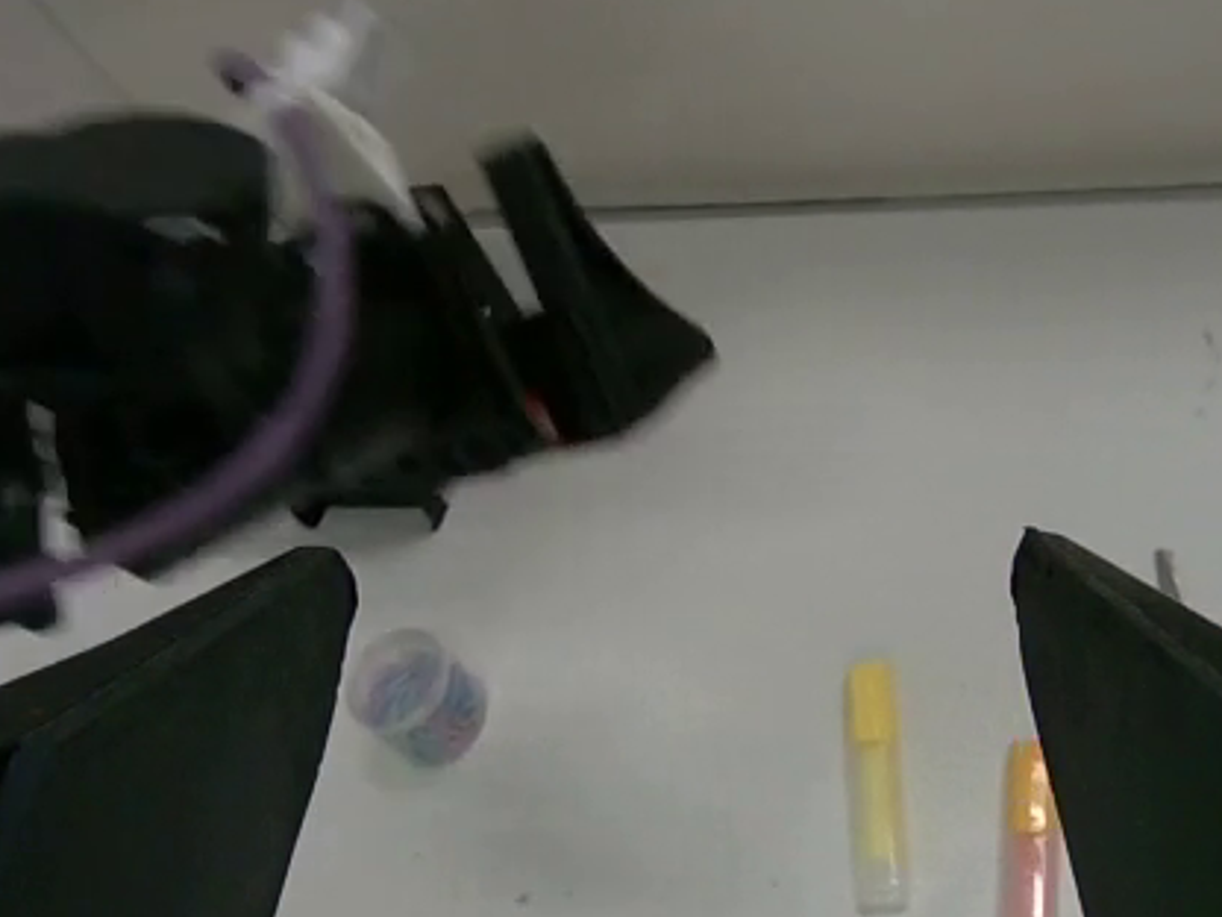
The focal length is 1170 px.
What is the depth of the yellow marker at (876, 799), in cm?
54.5
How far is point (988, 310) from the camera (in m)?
0.72
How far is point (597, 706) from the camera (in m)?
0.63
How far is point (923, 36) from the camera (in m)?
0.72
